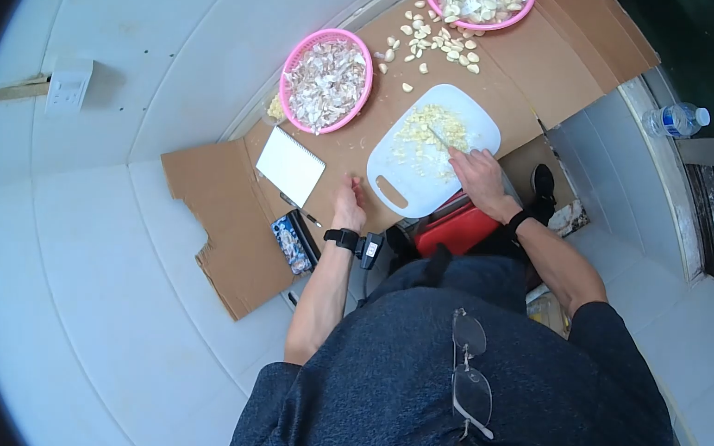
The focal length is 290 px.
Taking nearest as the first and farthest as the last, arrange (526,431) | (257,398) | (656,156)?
(526,431)
(257,398)
(656,156)

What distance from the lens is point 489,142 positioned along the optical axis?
0.56 metres

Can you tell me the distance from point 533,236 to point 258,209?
2.261 ft

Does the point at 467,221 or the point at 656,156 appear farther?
the point at 467,221

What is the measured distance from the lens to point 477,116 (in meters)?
0.55

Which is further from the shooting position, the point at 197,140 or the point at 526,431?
the point at 197,140

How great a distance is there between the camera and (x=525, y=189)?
4.038ft

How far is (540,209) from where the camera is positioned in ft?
3.76

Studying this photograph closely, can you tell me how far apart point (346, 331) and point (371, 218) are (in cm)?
37.1

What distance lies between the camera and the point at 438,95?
0.57 meters

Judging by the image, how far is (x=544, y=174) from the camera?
1155 millimetres

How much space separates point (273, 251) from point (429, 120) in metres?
0.53

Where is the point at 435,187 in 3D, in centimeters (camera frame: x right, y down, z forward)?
(17.9, -8.3, 63.6)

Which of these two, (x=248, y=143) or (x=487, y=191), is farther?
(x=248, y=143)

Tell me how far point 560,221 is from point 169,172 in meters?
1.62

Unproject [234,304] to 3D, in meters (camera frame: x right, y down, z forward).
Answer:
(-0.302, 0.194, 0.626)

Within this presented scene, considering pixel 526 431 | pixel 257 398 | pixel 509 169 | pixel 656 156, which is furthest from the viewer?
pixel 509 169

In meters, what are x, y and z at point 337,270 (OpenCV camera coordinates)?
(-0.034, 0.081, 0.486)

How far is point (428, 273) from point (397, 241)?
98.6 centimetres

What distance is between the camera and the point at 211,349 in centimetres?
52.3

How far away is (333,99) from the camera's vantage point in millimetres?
596

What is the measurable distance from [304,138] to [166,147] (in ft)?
1.27

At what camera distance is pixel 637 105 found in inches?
13.81
